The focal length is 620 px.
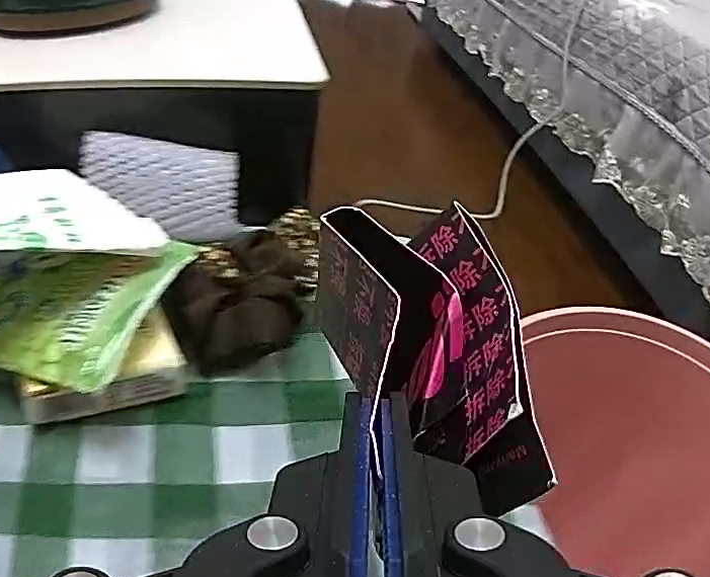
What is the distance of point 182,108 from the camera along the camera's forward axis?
1.086ft

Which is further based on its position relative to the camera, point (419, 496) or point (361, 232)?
point (361, 232)

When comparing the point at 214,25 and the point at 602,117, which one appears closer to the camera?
the point at 214,25

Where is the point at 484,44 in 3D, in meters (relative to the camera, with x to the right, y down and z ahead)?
(0.288, -0.545, 1.296)

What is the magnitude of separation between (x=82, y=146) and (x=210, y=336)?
13.3cm

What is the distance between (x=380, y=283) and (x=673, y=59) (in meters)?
0.778

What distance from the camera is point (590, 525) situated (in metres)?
0.508

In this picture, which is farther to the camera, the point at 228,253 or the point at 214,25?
the point at 214,25

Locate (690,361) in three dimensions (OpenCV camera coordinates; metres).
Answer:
(0.249, 0.058, 0.416)

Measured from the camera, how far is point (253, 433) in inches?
10.77

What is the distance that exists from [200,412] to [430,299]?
0.168 m

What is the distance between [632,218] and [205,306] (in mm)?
740

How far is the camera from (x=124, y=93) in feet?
1.040

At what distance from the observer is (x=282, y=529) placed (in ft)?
0.259

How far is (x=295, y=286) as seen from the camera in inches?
13.26

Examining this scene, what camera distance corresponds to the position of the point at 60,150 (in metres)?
0.329

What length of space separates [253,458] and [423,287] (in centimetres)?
15.0

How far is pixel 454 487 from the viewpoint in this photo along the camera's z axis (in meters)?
0.092

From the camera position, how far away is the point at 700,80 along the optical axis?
26.55 inches

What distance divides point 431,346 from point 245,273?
0.666ft

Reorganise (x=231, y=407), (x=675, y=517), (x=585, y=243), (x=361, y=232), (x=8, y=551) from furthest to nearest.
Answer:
1. (x=585, y=243)
2. (x=675, y=517)
3. (x=231, y=407)
4. (x=8, y=551)
5. (x=361, y=232)

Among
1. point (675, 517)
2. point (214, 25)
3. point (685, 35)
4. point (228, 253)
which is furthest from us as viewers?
point (685, 35)

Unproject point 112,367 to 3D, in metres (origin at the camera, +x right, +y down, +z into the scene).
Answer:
(-0.097, 0.033, 0.237)
